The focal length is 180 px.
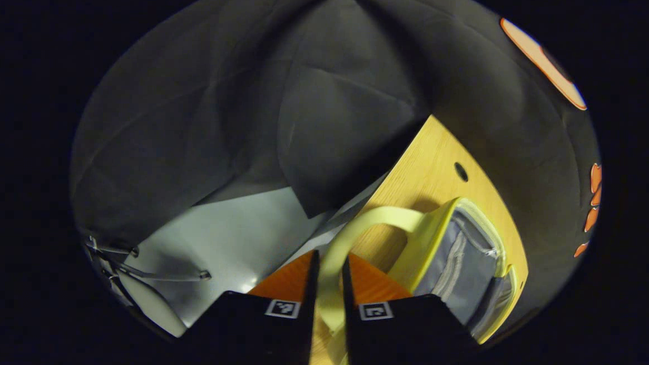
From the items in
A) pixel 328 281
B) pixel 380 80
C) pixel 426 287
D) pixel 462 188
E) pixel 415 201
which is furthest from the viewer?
pixel 380 80

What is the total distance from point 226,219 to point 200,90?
28.28 inches

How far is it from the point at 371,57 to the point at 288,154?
46.0 cm

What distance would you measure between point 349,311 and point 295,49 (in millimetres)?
528

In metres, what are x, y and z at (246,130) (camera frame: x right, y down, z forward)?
(-0.243, -0.181, 0.491)

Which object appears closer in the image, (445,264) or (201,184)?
(445,264)

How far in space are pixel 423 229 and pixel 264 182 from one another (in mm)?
731

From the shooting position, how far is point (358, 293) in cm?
8.1

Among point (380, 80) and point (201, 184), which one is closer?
point (380, 80)

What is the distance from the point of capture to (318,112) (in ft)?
1.620

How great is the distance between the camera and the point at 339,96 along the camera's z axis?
452 mm

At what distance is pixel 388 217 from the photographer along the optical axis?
159mm

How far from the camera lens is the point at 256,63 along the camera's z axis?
0.315 meters

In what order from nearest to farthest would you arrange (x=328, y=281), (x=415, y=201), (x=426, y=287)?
(x=328, y=281) < (x=426, y=287) < (x=415, y=201)

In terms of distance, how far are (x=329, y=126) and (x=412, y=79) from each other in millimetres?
297

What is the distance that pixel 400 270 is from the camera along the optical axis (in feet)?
0.429

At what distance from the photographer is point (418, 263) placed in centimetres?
11.4

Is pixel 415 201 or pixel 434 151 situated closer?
pixel 415 201

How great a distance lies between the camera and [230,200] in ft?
2.737

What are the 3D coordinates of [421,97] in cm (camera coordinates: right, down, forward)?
(25.5, -25.9, 37.5)

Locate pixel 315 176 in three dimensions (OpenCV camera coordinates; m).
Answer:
(-0.034, -0.028, 0.695)

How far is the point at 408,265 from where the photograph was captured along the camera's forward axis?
12.5 centimetres

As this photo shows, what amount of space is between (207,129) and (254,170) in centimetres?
30.9
